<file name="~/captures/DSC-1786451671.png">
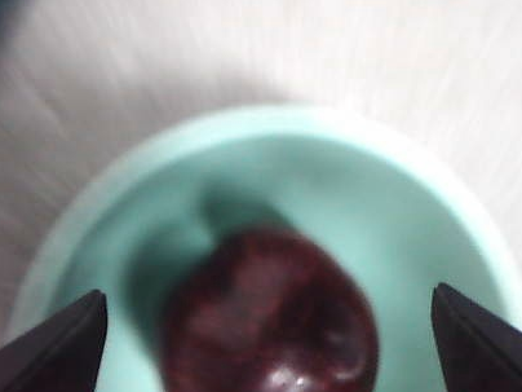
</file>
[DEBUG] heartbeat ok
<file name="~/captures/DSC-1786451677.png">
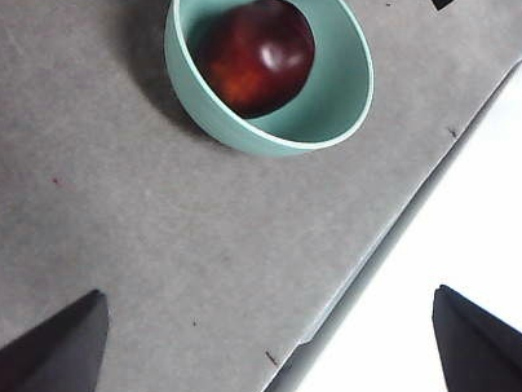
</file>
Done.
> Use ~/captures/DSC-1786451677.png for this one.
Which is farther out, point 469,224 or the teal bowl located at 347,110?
point 469,224
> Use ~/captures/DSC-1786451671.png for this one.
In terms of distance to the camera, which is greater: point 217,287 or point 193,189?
point 193,189
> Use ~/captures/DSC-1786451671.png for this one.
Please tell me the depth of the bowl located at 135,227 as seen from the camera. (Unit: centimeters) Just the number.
17.7
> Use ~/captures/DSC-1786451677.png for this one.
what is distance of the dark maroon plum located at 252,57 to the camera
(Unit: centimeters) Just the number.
29.0
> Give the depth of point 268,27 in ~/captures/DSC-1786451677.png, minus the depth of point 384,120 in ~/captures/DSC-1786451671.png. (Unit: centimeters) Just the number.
9.2
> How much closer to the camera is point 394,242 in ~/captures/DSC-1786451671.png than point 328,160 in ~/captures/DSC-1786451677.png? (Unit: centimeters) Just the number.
19.8
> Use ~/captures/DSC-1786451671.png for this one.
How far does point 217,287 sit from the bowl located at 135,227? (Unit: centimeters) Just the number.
4.6
